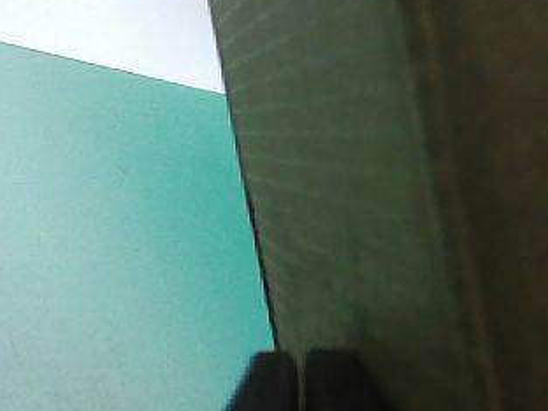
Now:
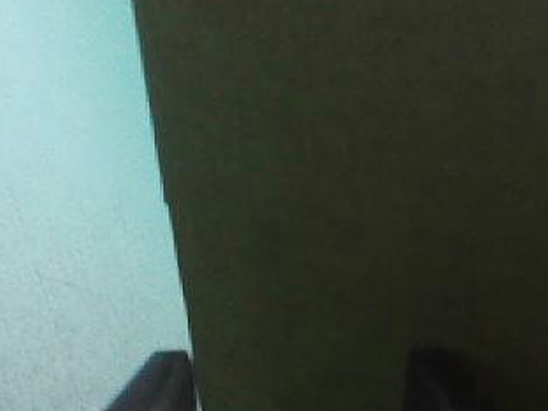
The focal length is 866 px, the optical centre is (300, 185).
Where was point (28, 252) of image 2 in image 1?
[28, 394]
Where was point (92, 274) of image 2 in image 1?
out of view
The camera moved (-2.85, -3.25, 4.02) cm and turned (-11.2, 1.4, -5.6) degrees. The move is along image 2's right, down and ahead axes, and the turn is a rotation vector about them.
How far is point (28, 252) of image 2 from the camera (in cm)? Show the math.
Match in image 1: (28, 394)
Lens distortion: small
Without the rotation = (28, 394) rotated by (11.2, -1.4, 5.6) degrees = (1, 194)
Shift in y = 194 − 252 = -58 px
Pixels from centre = 194 − 185 = 9 px
Depth = (focal length × move down − pixels from centre × move ahead) ÷ shift = (866 × (-3.25) − 9 × 4.02) ÷ (-58) = (-2814.5 − 36.18) ÷ (-58) = -2850.68 ÷ (-58) = 49.1 cm
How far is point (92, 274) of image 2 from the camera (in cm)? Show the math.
Match in image 1: out of view, so can't triangulate
Estimated depth ≈ 51.4 cm
